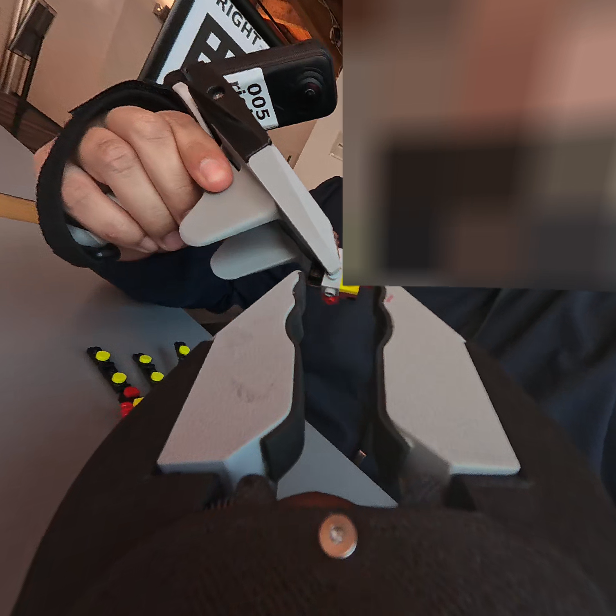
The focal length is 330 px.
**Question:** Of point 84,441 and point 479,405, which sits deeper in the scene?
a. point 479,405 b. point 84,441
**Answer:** b. point 84,441

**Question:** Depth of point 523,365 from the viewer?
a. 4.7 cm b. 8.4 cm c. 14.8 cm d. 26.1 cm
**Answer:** d. 26.1 cm

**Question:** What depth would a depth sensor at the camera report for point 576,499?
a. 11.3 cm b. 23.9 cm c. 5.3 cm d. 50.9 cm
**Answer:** c. 5.3 cm

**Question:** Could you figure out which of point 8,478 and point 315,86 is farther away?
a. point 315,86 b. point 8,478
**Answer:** a. point 315,86

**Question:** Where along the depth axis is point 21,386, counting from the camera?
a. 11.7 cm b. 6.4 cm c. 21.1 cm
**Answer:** c. 21.1 cm

